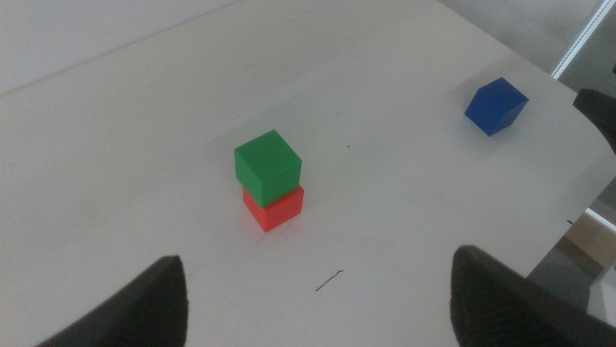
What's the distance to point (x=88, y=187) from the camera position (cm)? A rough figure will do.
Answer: Its depth is about 53cm.
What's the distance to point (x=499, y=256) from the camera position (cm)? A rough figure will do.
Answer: Roughly 52cm from the viewpoint.
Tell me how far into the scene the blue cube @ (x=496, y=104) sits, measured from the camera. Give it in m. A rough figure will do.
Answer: About 0.60m from the camera.
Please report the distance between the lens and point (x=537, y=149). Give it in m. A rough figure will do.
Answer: It's about 0.62m away.
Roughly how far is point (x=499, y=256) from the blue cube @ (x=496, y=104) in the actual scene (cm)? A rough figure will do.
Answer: Around 21cm.
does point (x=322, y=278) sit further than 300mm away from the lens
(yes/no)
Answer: Yes.
